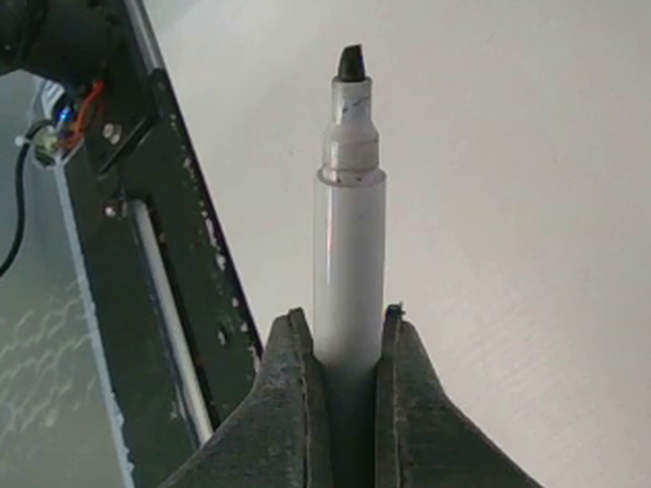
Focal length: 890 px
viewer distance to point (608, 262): 0.360 m
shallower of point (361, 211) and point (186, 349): Point (361, 211)
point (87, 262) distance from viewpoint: 0.627 m
